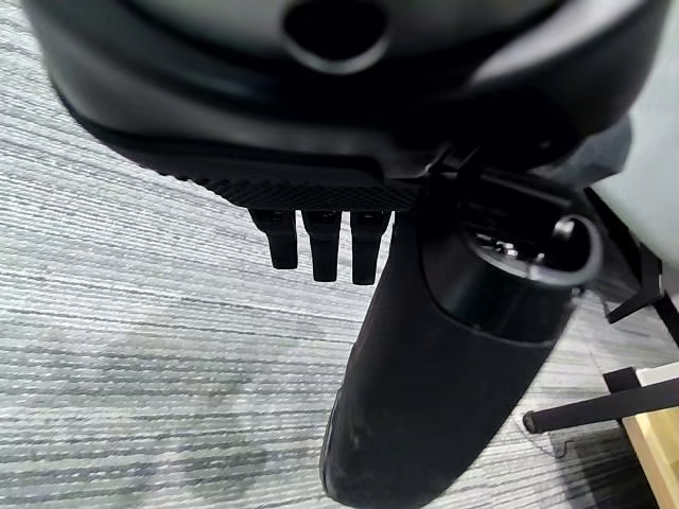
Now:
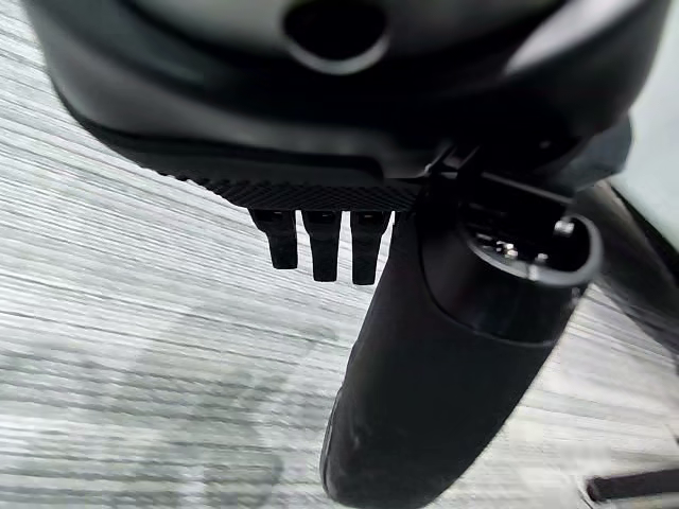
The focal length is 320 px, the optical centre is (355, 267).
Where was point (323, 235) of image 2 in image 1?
on the gripper
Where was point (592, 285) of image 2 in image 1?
hidden
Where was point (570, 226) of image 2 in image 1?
on the gripper
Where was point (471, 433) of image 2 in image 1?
on the gripper
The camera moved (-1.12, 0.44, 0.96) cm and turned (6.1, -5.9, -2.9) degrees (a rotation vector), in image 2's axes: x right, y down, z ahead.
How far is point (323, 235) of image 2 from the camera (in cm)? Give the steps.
Same point in image 1: it moves with the camera, so can't triangulate
Depth by eye ~ 13.9 cm
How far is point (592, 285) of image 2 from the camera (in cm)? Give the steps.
Same point in image 1: hidden, so can't triangulate
Depth by eye ~ 54.8 cm
